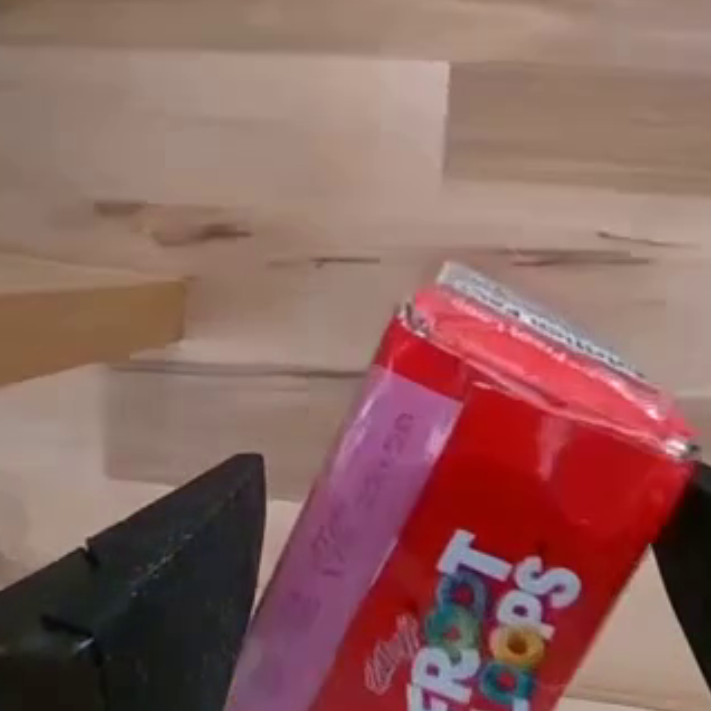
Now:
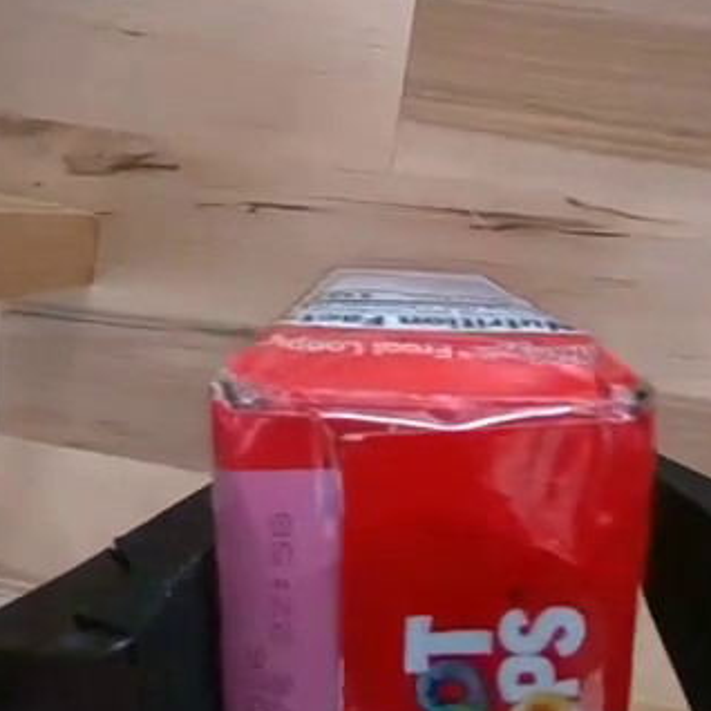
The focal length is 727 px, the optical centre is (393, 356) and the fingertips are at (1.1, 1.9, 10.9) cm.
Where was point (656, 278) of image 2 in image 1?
[685, 296]
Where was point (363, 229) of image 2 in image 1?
[417, 273]
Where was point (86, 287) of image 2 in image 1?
[178, 343]
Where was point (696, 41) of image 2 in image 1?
[708, 86]
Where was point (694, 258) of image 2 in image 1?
out of view
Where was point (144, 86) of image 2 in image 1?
[219, 165]
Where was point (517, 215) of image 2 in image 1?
[554, 251]
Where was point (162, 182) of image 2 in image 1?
[238, 247]
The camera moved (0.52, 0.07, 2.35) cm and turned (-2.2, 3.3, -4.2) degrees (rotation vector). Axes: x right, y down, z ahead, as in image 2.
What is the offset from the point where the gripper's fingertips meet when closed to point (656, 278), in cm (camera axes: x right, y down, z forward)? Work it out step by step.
Same point in image 1: (685, 296)
Lens distortion: small, but the point shifts too little to triangulate reliably
Depth by eye: about 18.1 cm
Right of the camera = (x - centre x) * depth / focal length = (656 - 393) * 18.1 / 727 = 6.5 cm
Down from the camera = (y - centre y) * depth / focal length = (278 - 356) * 18.1 / 727 = -1.9 cm
From the fingertips = (right, down, depth) - fingertips = (6.5, -1.9, 18.1) - (1.1, 1.9, 10.9) = (5.4, -3.8, 7.2) cm
If I closed now, would that point be between the fingertips? no
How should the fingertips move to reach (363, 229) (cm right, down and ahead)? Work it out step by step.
Same point in image 1: (417, 273)
Lens distortion: small, but the point shifts too little to triangulate reliably
Depth by eye: about 18.6 cm
Right of the camera = (x - centre x) * depth / focal length = (363 - 393) * 18.6 / 727 = -0.8 cm
Down from the camera = (y - centre y) * depth / focal length = (229 - 356) * 18.6 / 727 = -3.2 cm
From the fingertips = (right, down, depth) - fingertips = (-0.8, -3.2, 18.6) - (1.1, 1.9, 10.9) = (-1.9, -5.1, 7.7) cm
If I closed now, would that point be between the fingertips? no
